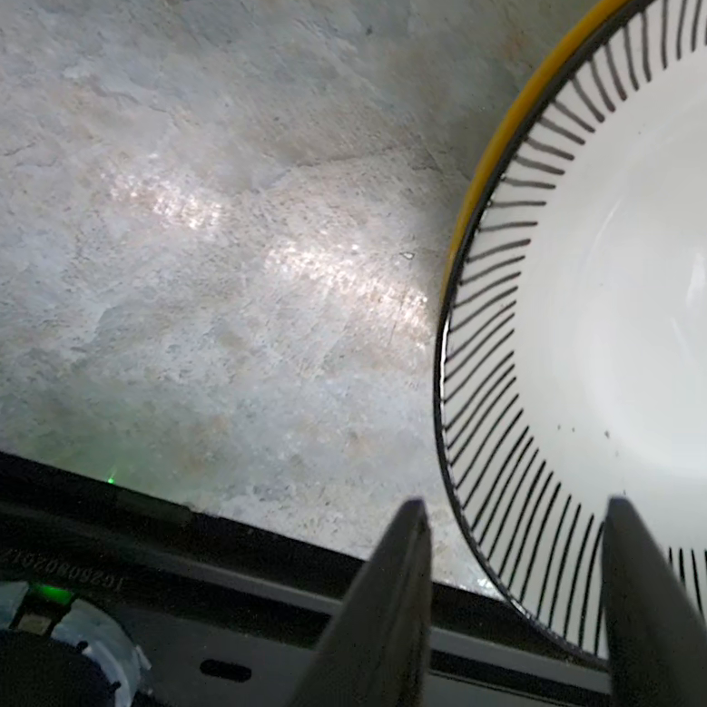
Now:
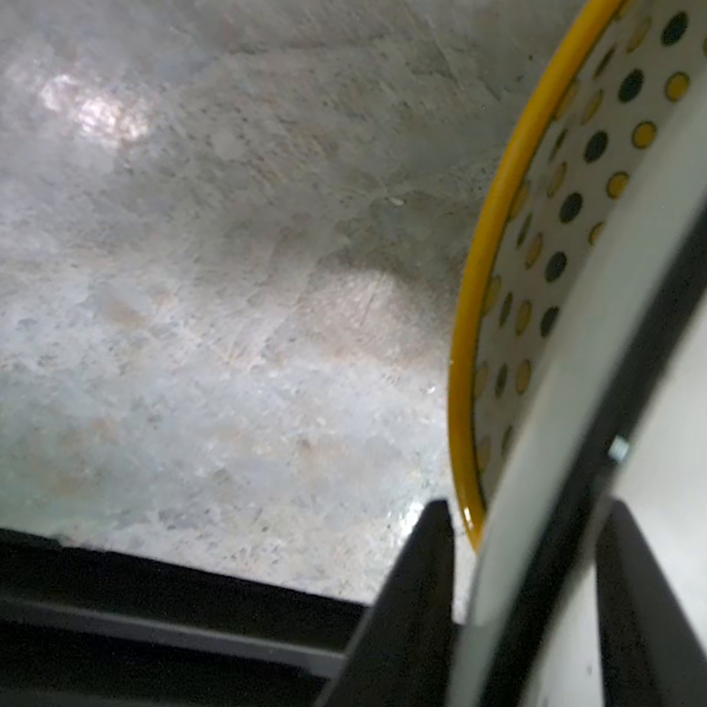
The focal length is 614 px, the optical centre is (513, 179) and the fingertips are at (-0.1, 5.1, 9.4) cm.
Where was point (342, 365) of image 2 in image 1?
[377, 374]
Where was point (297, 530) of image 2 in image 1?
[350, 505]
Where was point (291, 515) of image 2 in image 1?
[346, 492]
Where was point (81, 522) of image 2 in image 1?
[202, 493]
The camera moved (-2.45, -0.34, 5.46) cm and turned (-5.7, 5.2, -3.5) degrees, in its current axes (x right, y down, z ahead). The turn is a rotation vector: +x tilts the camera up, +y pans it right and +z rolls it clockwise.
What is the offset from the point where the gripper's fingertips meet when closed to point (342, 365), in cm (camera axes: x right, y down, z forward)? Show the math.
Same point in image 1: (377, 374)
Lens distortion: small, but non-square pixels can throw off triangulation
Estimated depth ≈ 13.1 cm
Right of the camera ≈ -3.7 cm
Down from the camera ≈ 3.7 cm
From the fingertips = (right, down, depth) - fingertips = (-3.7, 3.7, 13.1) - (-0.1, 5.1, 9.4) = (-3.6, -1.4, 3.7) cm
Would closing now pinch that exact spot? no
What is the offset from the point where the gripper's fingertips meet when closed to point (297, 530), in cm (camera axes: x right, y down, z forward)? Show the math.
Same point in image 1: (350, 505)
Lens distortion: small
Without the rotation = (350, 505) rotated by (5.7, -5.2, 3.5) degrees = (280, 427)
Disparity in y = 427 - 530 = -103 px
Pixels from centre = 427 - 179 = 248 px
Depth = (focal length · move down - pixels from centre · move ahead) / disparity = (614 · (-0.34) - 248 · 5.46) / (-103) = (-208.76 - 1354.08) / (-103) = -1562.84 / (-103) = 15.2 cm
Right of the camera ≈ -5.3 cm
Down from the camera ≈ 8.2 cm
From the fingertips = (right, down, depth) - fingertips = (-5.3, 8.2, 15.2) - (-0.1, 5.1, 9.4) = (-5.2, 3.1, 5.8) cm
Would closing now pinch that exact spot? no
